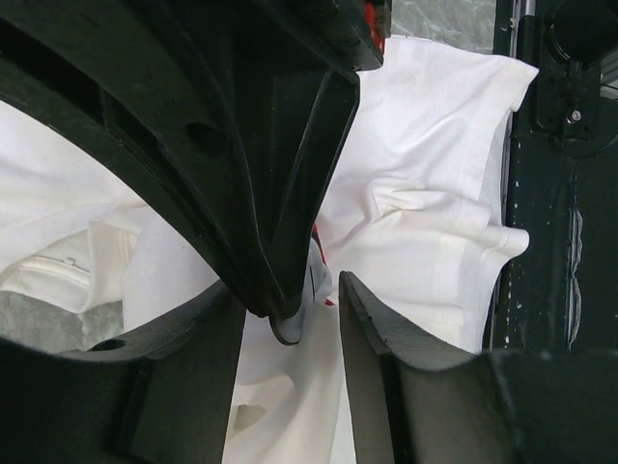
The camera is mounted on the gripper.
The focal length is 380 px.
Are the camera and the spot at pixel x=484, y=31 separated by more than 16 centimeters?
Yes

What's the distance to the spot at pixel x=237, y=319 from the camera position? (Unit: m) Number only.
0.127

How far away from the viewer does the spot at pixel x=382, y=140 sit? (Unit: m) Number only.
0.325

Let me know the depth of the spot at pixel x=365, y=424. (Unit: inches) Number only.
3.4

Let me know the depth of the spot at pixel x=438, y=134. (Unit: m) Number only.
0.336

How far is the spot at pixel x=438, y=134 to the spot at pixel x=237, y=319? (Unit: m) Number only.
0.278

